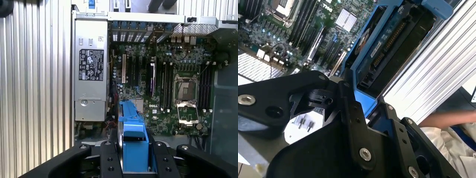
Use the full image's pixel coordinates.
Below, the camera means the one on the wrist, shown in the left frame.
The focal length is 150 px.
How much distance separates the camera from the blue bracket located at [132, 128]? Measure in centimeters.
It's about 12.5 centimeters away.
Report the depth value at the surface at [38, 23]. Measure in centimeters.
It's about 45.1 centimeters away.
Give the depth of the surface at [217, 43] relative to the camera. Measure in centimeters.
About 44.1 centimeters from the camera.
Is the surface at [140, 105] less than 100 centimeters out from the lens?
yes
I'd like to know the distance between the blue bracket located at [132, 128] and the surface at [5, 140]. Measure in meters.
~0.529 meters
